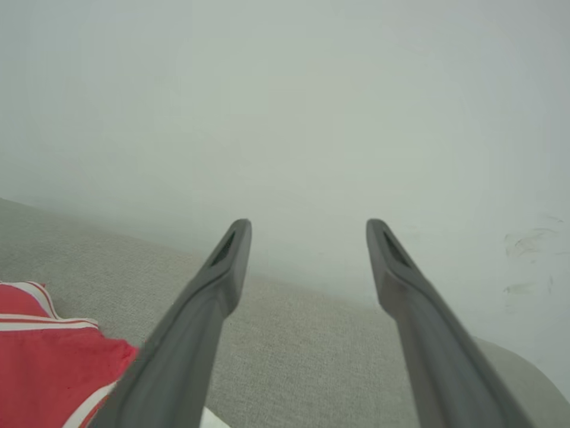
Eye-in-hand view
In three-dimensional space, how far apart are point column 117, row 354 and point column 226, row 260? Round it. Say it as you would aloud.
Twenty-three centimetres.
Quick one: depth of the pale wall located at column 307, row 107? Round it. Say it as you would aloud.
Fifty-one centimetres.
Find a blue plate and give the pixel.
No blue plate in view.
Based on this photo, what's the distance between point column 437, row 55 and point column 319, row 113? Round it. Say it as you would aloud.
Twenty-one centimetres.
